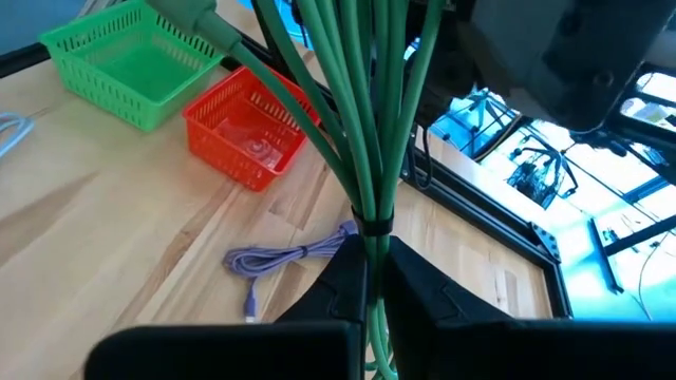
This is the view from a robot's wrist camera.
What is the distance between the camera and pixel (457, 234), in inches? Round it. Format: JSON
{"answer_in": 21}

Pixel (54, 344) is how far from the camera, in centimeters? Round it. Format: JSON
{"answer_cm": 23}

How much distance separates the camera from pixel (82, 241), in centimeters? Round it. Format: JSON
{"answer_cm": 27}

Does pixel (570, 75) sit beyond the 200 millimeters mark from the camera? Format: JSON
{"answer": false}

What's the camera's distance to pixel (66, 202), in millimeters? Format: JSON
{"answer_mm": 280}

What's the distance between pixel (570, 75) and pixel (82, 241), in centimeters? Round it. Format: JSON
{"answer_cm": 33}

